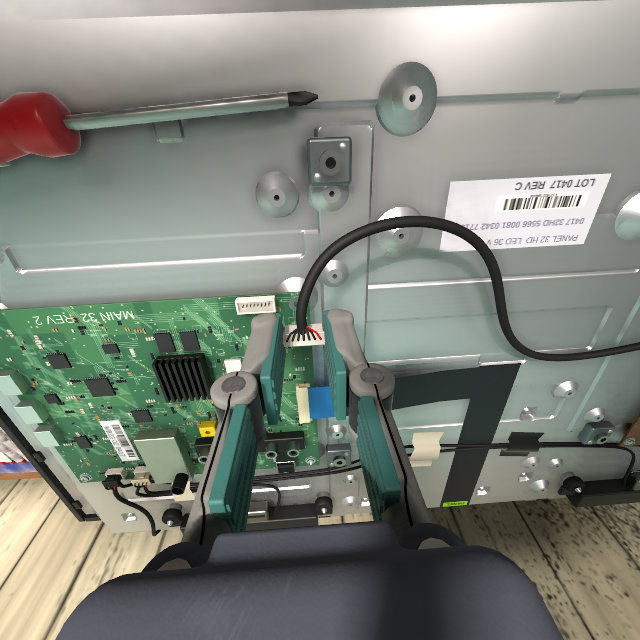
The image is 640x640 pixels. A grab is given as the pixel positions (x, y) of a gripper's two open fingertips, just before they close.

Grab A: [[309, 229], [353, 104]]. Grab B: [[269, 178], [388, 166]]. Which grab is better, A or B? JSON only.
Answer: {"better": "B", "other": "slips"}

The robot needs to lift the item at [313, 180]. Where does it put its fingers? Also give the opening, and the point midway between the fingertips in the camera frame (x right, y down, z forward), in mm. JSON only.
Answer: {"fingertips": [[283, 177], [373, 173]], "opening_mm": 43, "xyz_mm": [4, -68, 147]}

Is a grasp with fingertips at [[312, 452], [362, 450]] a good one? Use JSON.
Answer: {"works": false, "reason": "blocked"}

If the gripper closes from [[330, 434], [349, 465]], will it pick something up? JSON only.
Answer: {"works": true}

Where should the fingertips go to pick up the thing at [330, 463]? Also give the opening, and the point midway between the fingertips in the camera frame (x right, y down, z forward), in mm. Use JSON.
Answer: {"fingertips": [[333, 431], [340, 470]], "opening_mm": 50, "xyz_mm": [14, 107, 252]}

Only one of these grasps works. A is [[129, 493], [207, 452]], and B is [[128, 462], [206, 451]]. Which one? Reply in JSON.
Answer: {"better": "A", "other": "blocked"}

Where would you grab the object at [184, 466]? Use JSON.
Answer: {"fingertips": [[130, 428], [195, 481]]}

